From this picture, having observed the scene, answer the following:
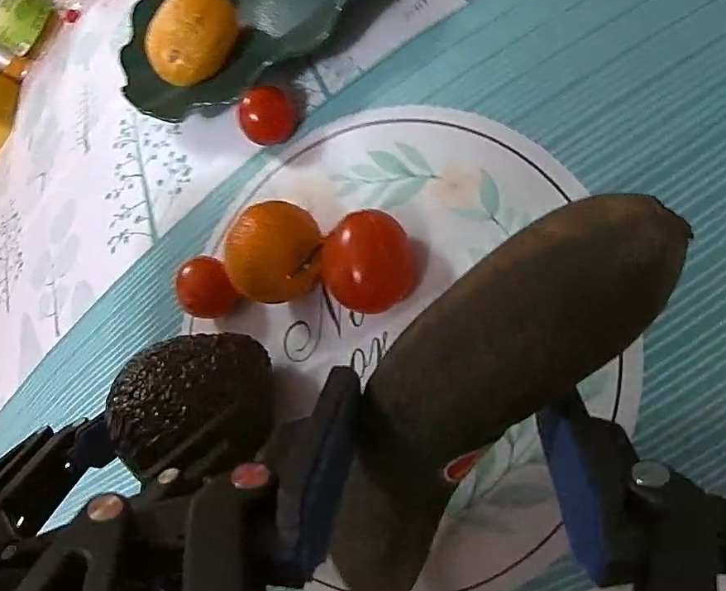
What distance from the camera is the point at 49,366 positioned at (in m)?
0.319

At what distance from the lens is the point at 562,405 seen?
98mm

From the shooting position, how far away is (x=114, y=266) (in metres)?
0.289

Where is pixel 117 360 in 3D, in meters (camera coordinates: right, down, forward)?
(-0.145, 0.040, 0.271)

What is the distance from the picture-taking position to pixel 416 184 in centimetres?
19.3

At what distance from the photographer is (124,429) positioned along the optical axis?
6.52 inches

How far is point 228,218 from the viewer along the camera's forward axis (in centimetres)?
24.2

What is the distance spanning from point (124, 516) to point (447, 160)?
163mm

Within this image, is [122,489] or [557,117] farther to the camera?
[122,489]

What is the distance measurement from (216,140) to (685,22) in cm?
23.6

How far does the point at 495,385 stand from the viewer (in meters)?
0.095

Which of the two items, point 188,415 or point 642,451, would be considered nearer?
point 642,451

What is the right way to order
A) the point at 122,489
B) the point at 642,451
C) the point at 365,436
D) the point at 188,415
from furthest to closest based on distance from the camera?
the point at 122,489
the point at 188,415
the point at 642,451
the point at 365,436

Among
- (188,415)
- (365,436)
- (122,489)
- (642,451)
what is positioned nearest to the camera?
(365,436)

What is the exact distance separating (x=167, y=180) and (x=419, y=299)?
17.8 cm

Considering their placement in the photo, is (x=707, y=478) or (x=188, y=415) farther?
(x=188, y=415)

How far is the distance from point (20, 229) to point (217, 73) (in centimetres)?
28.7

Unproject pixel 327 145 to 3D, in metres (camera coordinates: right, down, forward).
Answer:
(-0.017, -0.066, 0.219)

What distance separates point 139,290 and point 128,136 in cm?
11.9

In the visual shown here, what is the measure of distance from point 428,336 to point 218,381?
95 millimetres

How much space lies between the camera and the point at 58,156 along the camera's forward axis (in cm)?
37.8

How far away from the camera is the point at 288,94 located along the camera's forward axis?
23.9 cm

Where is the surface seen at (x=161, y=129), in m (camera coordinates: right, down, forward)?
(-0.132, -0.101, 0.293)
